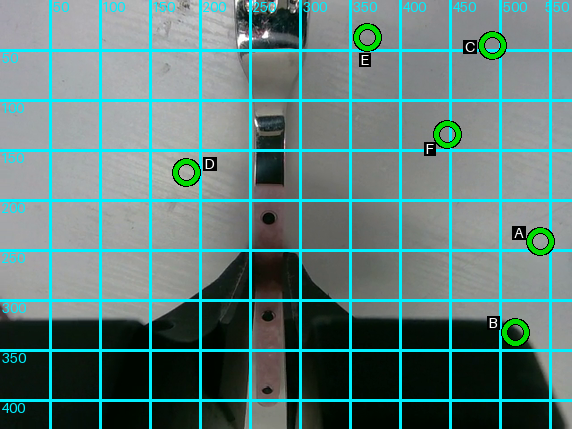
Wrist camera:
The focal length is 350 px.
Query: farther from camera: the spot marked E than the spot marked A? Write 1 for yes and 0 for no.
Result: 0
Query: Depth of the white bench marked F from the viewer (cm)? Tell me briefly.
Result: Maybe 12.8cm.
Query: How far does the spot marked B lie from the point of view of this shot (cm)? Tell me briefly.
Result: The spot marked B sits about 3.4cm away.
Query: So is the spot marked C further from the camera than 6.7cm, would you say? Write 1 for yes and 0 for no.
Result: 1
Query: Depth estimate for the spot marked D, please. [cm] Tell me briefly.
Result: 13.5cm or so.
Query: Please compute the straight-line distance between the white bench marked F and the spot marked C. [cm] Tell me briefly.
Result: approx 3.2cm
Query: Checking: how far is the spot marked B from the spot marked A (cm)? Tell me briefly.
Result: I'd say 13.9cm.
